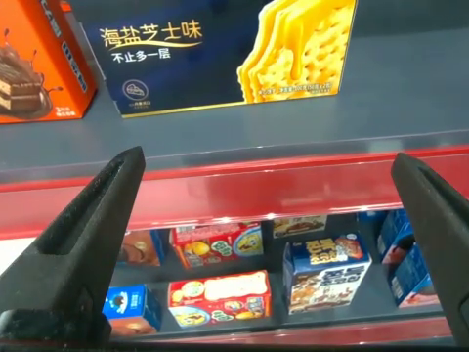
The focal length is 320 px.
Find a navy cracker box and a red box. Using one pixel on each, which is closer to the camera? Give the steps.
Navy cracker box: pixel (197, 54), depth ~ 19.4 cm
Red box: pixel (215, 299), depth ~ 44.5 cm
Depths: 19.4 < 44.5
Closer to the camera: navy cracker box
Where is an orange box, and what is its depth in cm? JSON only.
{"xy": [11, 76], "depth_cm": 20.1}
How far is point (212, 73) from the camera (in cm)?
20.4
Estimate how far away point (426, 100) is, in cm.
21.6
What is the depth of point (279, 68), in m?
0.21
